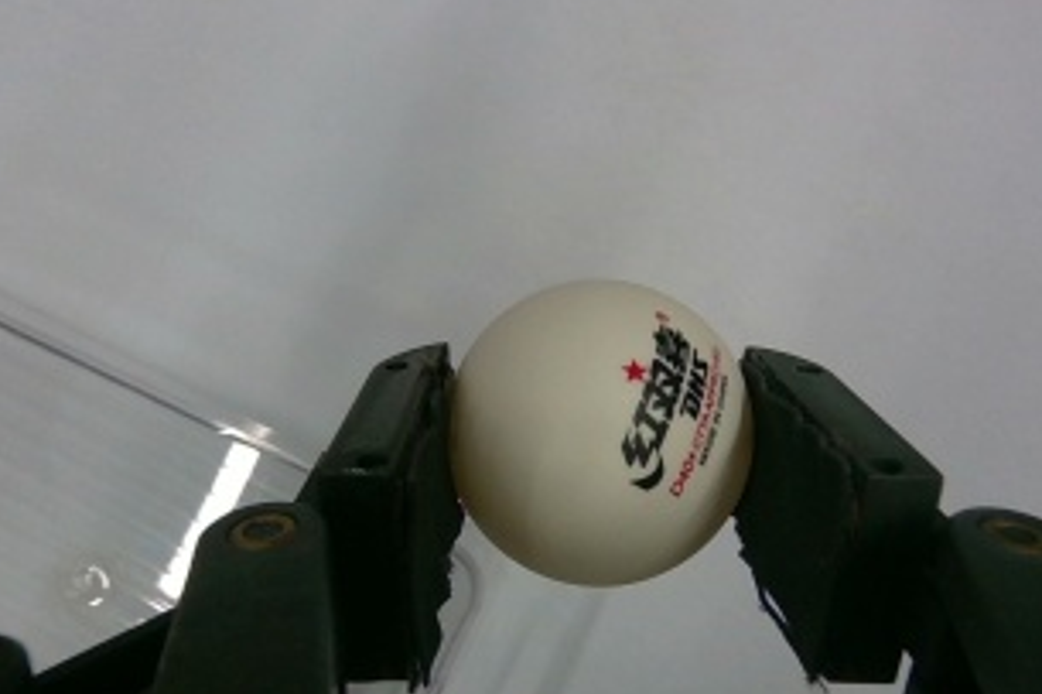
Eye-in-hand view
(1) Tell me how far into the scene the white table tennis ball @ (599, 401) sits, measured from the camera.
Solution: 0.085 m, roughly.
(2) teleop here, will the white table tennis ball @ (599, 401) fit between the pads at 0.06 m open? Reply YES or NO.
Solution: YES
